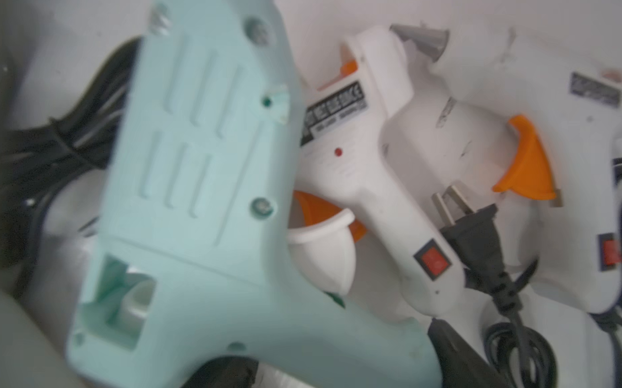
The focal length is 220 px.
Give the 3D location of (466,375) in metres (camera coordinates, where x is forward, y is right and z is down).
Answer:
(0.060, 0.044, 0.048)

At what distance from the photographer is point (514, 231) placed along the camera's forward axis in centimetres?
12.2

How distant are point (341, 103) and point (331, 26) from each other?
0.166 feet

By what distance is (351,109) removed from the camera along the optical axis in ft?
0.272

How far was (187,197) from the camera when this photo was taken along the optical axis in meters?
0.056

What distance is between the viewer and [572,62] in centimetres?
9.2

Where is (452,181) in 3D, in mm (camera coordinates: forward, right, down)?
(115, 75, -6)

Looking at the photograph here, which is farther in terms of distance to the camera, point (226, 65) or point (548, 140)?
point (548, 140)

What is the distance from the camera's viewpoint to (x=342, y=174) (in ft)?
0.276

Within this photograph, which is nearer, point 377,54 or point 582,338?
point 377,54

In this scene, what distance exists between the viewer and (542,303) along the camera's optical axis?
12.7cm

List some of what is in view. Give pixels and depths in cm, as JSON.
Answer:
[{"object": "mint glue gun", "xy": [200, 166], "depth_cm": 5.6}]

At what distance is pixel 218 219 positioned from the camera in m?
0.057

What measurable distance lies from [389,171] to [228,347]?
75 mm

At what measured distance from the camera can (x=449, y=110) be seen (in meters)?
0.113

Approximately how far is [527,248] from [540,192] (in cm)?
3.7

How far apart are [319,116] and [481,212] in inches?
3.50

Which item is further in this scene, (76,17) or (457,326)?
(457,326)
